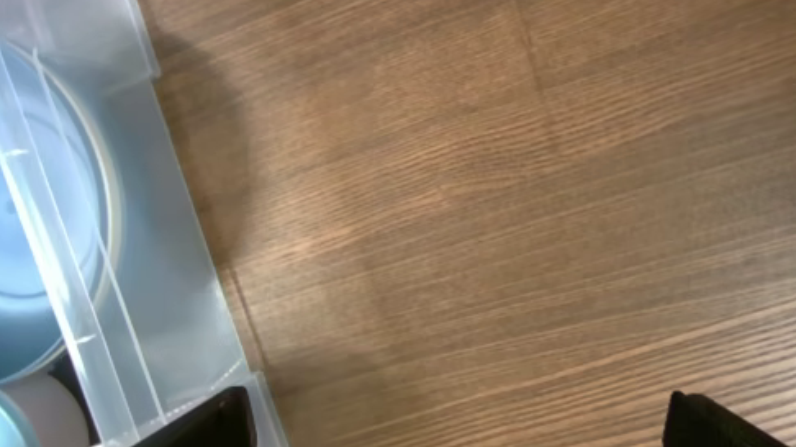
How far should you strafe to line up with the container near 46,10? 0.212 m to the left
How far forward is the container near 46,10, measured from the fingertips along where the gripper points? 0.206 m
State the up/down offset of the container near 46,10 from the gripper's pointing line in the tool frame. 0.057 m up
